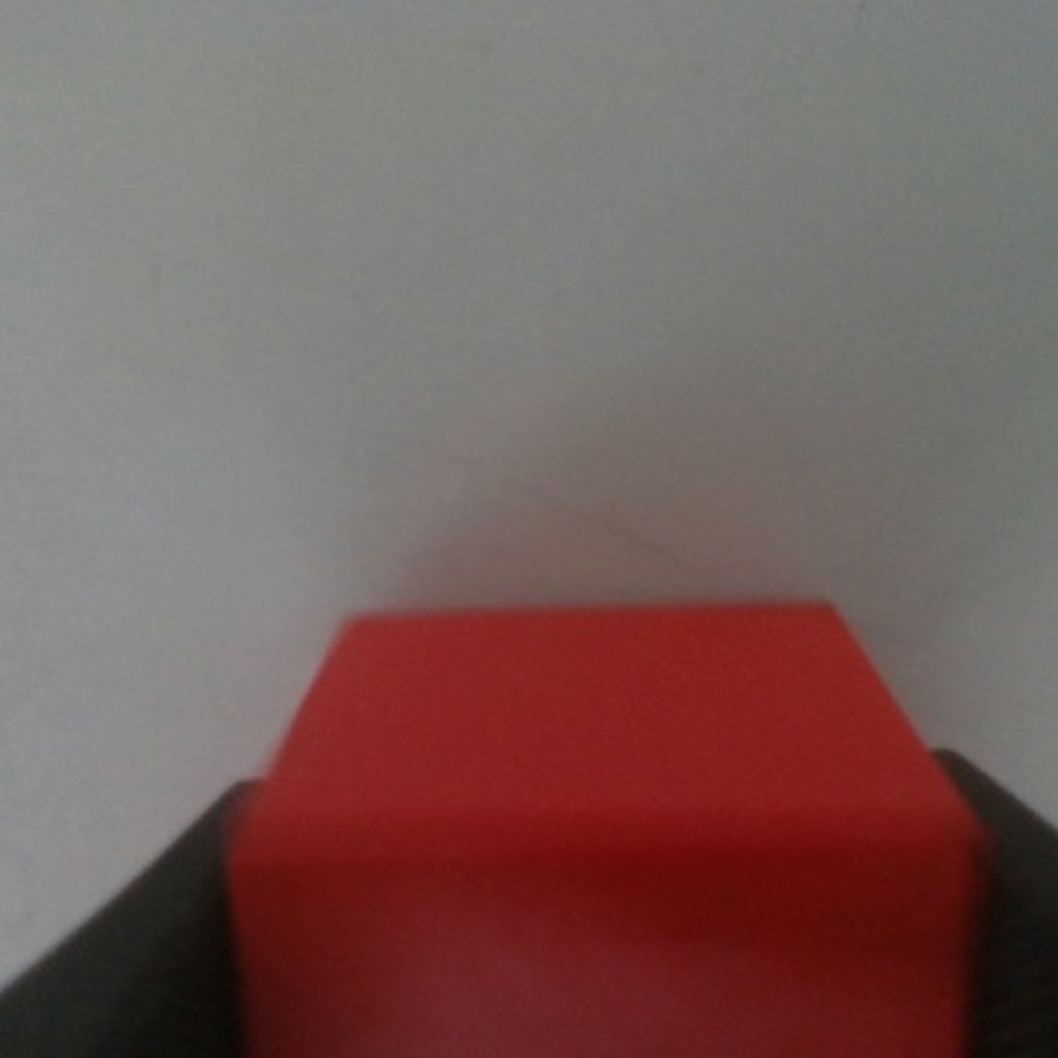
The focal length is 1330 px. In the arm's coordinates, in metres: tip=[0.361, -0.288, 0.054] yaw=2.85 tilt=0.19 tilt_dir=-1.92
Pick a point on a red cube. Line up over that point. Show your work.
Red cube: at (606, 824)
Where the gripper would land: (623, 855)
Error right in the image ≈ -0.002 m
Error up in the image ≈ 0.011 m
Image right, in the arm's axes = (cos(yaw), sin(yaw)) = (cos(2.85), sin(2.85)) = (-0.958, 0.287)
Image up, in the arm's axes = (-sin(yaw), cos(yaw)) = (-0.287, -0.958)
Move = error right × image right + error up × image up = -0.002 × (-0.958, 0.287) + 0.011 × (-0.287, -0.958) = (-0.001, -0.011) m
Goal = tip + move = (0.361, -0.288) + (-0.001, -0.011) = (0.360, -0.299) m
Length of the move = √((-0.001)² + (-0.011)²) = 0.011 m
Lined up to begin with (within 0.02 m)? 0.011 < 0.02, so yes
